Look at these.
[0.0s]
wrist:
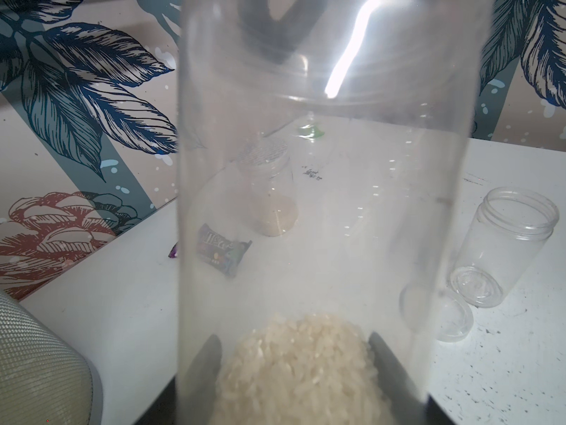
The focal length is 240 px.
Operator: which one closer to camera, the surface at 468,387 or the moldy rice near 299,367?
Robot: The moldy rice near 299,367
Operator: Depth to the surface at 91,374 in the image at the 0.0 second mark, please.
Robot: Approx. 0.274 m
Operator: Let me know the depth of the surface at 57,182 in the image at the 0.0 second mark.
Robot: Approx. 0.414 m
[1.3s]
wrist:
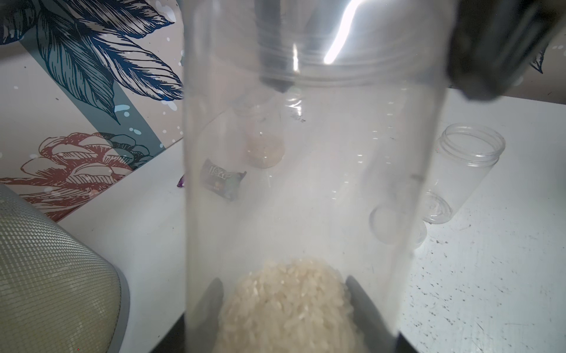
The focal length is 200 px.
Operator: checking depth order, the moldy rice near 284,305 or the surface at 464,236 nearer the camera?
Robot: The moldy rice near 284,305
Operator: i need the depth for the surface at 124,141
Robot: Approx. 0.455 m
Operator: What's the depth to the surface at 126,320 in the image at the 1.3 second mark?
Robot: Approx. 0.244 m
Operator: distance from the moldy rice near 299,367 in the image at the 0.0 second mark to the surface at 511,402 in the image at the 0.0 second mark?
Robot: Approx. 0.265 m
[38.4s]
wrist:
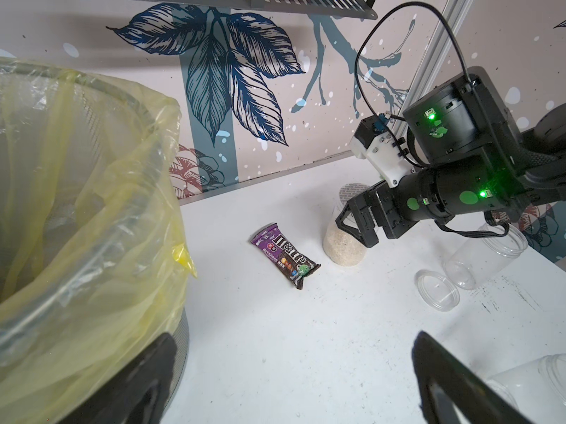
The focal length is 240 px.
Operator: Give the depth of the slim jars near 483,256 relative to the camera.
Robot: Approx. 0.382 m
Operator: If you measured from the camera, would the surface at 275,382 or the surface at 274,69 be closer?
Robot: The surface at 275,382
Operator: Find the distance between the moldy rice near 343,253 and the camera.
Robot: Approx. 0.413 m
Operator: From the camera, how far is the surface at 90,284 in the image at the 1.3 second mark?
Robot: Approx. 0.224 m
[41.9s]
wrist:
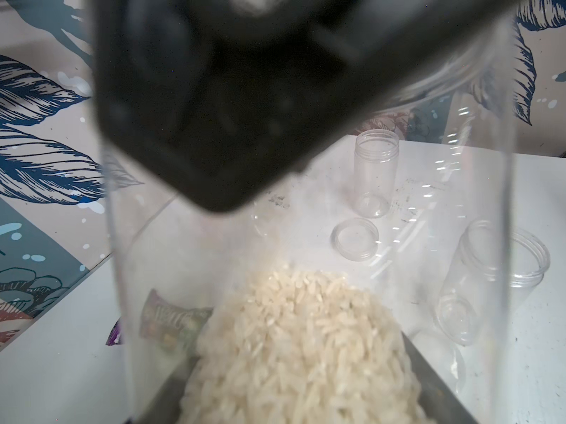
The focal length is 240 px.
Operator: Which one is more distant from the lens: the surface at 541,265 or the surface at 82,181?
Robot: The surface at 82,181
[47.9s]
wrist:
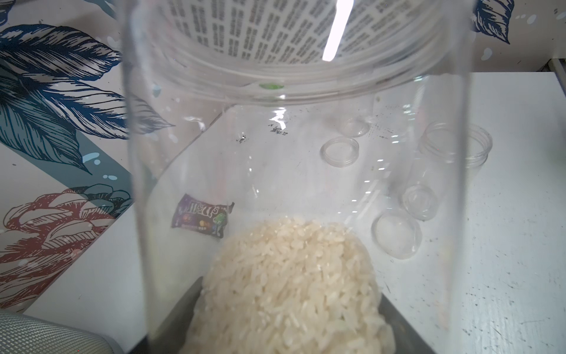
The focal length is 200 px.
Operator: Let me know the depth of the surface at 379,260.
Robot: Approx. 0.255 m
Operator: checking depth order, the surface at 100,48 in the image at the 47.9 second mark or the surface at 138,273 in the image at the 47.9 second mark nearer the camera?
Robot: The surface at 138,273 in the image at the 47.9 second mark
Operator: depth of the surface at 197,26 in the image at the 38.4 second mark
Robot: Approx. 0.368 m
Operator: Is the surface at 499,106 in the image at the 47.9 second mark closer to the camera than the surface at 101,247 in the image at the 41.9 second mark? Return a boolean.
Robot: True
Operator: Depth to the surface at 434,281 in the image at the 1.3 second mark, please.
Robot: Approx. 0.233 m
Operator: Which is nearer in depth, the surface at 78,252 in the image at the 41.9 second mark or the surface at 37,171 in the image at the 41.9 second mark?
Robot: The surface at 37,171 in the image at the 41.9 second mark
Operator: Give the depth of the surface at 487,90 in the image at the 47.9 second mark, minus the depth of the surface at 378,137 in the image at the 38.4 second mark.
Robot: 0.096 m
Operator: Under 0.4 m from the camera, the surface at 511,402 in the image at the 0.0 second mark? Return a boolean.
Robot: True
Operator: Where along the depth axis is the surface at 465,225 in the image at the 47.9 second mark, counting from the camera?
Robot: Approx. 0.259 m
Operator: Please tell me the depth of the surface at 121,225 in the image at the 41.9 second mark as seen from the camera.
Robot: Approx. 0.438 m
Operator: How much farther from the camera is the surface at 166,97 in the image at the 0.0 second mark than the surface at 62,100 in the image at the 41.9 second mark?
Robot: 0.113 m
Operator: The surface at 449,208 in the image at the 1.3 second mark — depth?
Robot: Approx. 0.290 m
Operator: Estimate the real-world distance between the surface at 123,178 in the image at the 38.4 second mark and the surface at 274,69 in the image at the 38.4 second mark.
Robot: Approx. 0.437 m
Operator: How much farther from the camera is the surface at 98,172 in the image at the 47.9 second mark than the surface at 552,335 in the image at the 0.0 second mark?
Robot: 0.183 m
